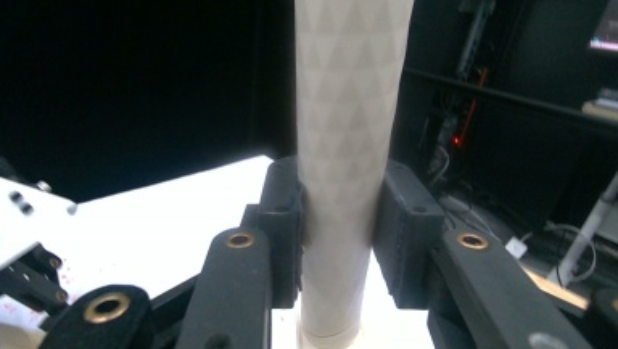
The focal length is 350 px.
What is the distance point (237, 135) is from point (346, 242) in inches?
52.79

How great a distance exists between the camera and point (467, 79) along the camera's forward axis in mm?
1816

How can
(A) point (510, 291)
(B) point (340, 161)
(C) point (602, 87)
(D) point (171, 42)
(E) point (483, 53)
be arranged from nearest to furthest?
1. (A) point (510, 291)
2. (B) point (340, 161)
3. (D) point (171, 42)
4. (C) point (602, 87)
5. (E) point (483, 53)

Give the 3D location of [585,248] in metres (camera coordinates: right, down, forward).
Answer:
(1.069, 0.287, 1.348)

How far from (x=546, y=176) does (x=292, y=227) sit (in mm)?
1751

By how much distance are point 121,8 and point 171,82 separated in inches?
9.70

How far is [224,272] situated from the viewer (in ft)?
0.204

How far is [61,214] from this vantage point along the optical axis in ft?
0.600

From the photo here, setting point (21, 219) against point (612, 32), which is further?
point (612, 32)

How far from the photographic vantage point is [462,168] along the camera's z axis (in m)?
1.932

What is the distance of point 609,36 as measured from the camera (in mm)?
1262

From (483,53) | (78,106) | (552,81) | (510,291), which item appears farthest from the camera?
(483,53)

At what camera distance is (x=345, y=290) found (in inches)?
4.18

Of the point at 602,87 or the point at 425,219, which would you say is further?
the point at 602,87

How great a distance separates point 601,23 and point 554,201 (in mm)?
701

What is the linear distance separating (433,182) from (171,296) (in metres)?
1.885

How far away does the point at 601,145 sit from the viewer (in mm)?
1291

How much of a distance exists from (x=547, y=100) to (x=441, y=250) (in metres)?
1.838

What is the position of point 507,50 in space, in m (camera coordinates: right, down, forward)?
(0.952, -0.594, 1.672)

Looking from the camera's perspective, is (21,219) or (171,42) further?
(171,42)

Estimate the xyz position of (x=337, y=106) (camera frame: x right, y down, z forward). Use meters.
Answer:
(0.006, -0.014, 0.074)

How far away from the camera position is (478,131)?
181.8 cm

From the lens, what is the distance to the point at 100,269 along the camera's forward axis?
1.040ft
